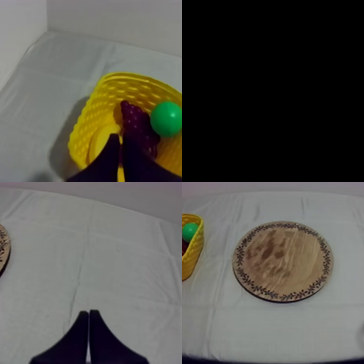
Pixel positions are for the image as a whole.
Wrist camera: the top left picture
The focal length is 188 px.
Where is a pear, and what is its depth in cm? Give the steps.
Position in the image: (167, 118)
Opposite edges: (167, 101), (167, 137)
Span in pixels = 137 - 101 = 36 px
Real span ~ 6.9 cm
Distance from the camera = focal length * real span / span in pixels = 188 * 6.9 / 36 = 36.0 cm
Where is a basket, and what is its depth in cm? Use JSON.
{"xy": [98, 111], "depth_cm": 38.4}
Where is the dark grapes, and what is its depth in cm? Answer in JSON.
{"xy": [134, 121], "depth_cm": 37.5}
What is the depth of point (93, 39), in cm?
65.2
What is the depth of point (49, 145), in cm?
36.5
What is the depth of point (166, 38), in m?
0.623
